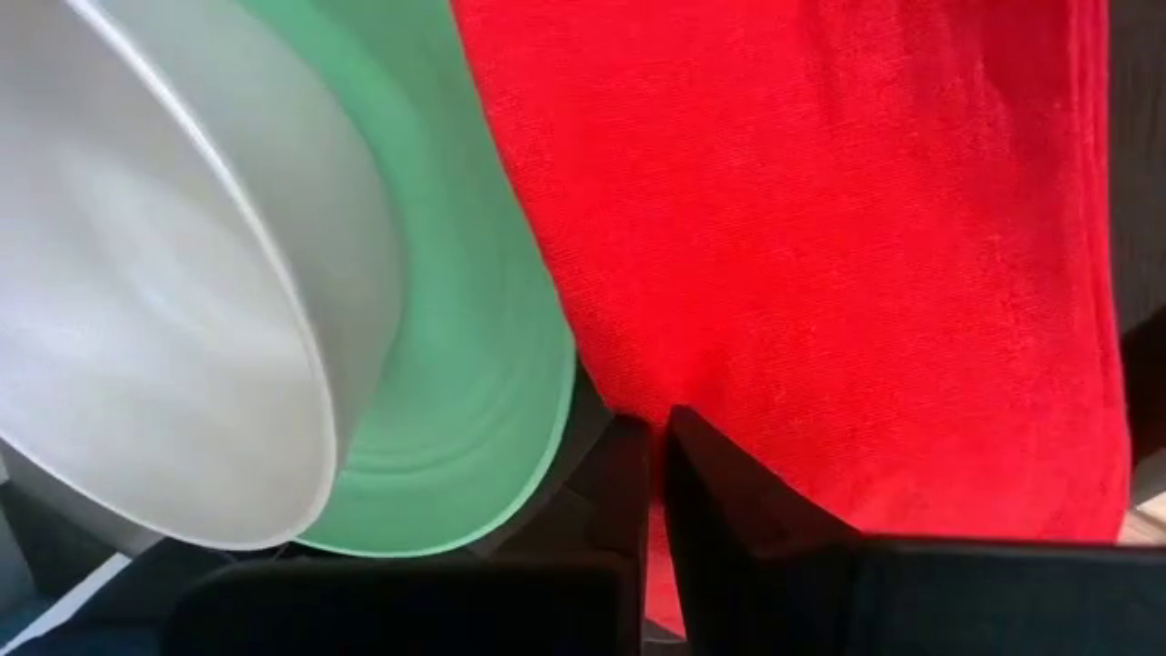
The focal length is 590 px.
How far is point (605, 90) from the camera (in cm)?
10.4
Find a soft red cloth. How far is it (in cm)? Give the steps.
Position in the image: (808, 166)
Edge pixels: (551, 270), (1106, 270)
Span in pixels = 1106 - 551 = 555 px
Physical span ≈ 10.8 cm
Distance from the camera = focal length * physical span / span in pixels = 590 * 10.8 / 555 = 11.5 cm
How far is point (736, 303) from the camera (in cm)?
11.6
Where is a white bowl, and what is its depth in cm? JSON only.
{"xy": [201, 283], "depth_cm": 21.4}
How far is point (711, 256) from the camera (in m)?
0.113
